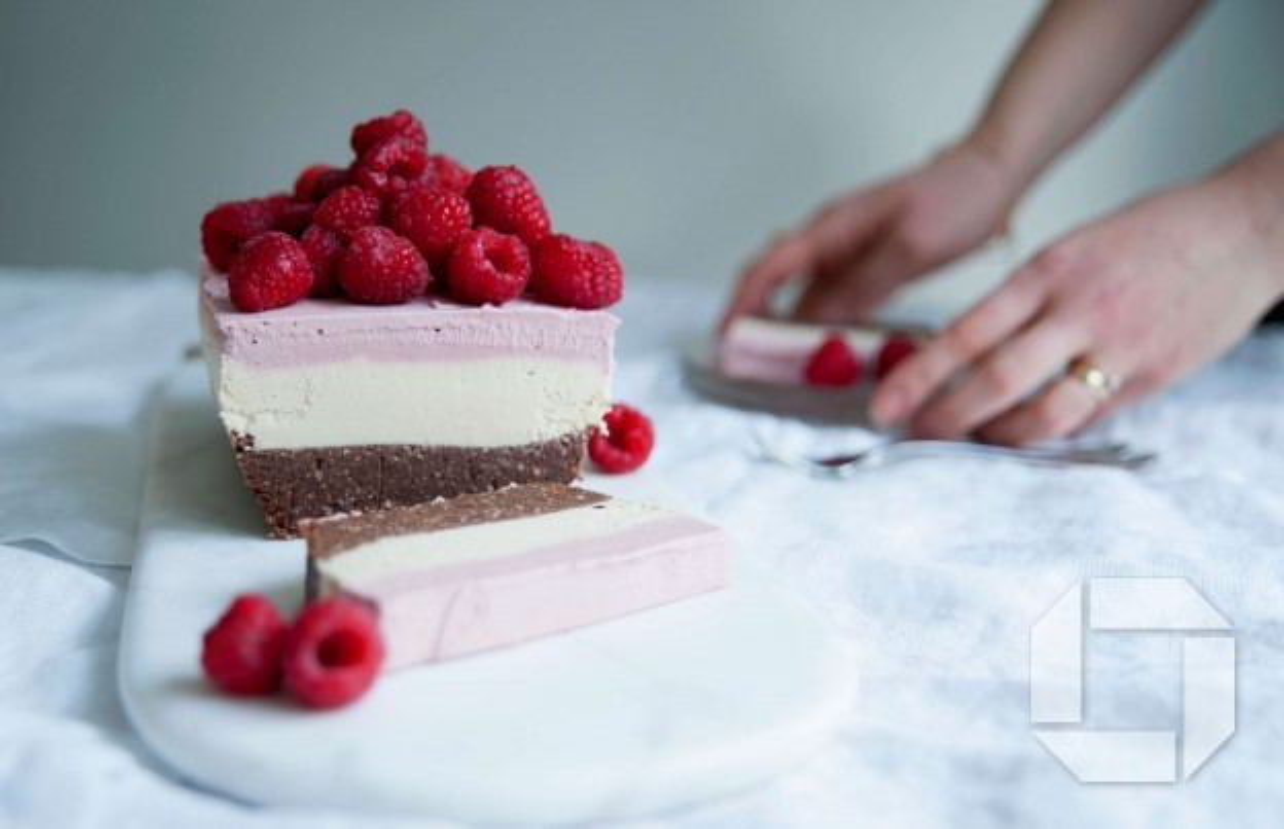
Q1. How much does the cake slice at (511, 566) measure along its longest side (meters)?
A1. 0.092 m

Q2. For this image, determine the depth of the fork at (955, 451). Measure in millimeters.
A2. 610 mm

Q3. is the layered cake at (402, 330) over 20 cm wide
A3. nope

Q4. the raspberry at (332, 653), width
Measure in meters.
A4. 0.020 m

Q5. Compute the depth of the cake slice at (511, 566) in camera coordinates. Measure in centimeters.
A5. 43.8 cm

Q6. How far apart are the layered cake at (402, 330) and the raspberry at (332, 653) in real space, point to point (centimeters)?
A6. 12.5 cm

